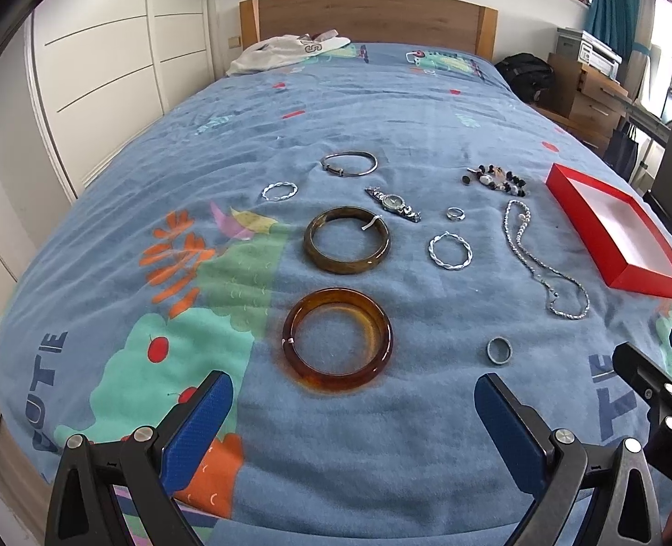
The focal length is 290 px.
range to the blue bedspread at pixel (347, 438): 14.7 centimeters.
the white garment at pixel (287, 52) farther than the surface at (155, 323) by: 86.5 centimeters.
the watch at pixel (392, 203) camera depth: 28.7 centimeters.
lens-to-surface at (194, 398) distance: 8.4 centimeters.
the surface at (313, 137) observed depth: 39.7 centimeters.
depth order the surface at (427, 437) vs the surface at (287, 393) - farther: The surface at (287, 393).
estimated depth of the surface at (342, 144): 37.8 centimeters.
